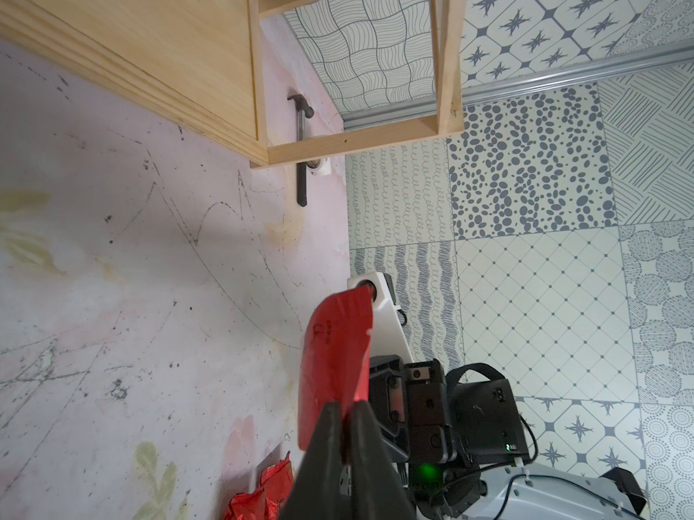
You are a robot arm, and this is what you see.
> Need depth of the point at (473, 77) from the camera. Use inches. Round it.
27 inches
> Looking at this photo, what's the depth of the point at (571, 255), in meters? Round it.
0.67 meters
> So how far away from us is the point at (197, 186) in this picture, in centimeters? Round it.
25 centimeters
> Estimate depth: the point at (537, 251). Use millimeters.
686 millimeters
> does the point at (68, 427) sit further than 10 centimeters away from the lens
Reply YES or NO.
YES
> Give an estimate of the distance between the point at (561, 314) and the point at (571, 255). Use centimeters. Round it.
13 centimeters
